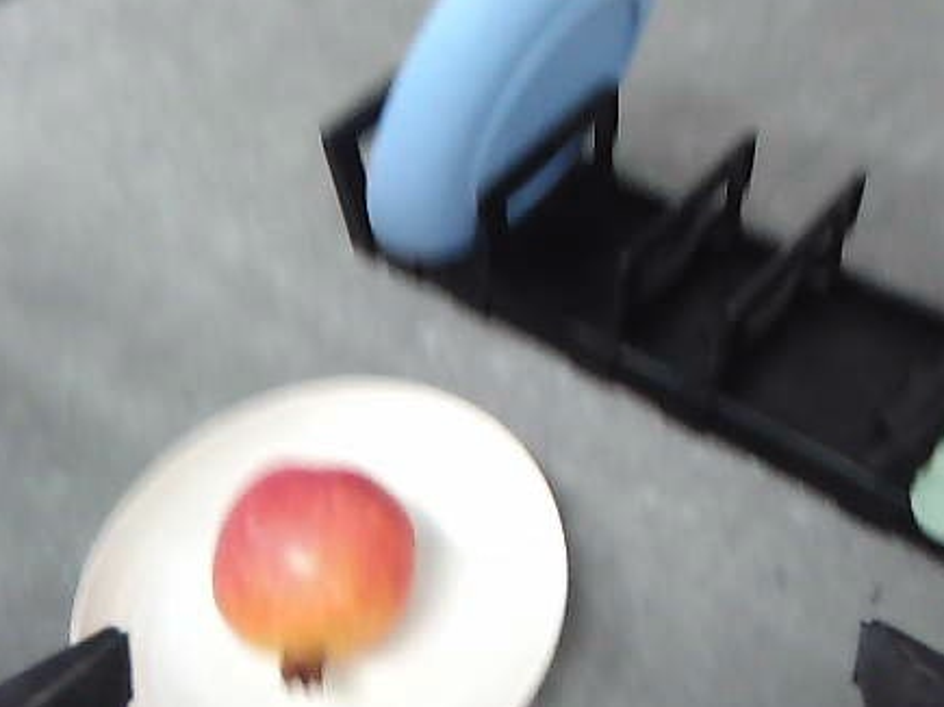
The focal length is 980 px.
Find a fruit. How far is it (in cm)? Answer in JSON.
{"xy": [313, 562], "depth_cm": 35.9}
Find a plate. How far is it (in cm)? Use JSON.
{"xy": [498, 558], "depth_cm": 41.4}
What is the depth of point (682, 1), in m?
0.686
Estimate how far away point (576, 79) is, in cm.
45.7
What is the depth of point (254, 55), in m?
0.708
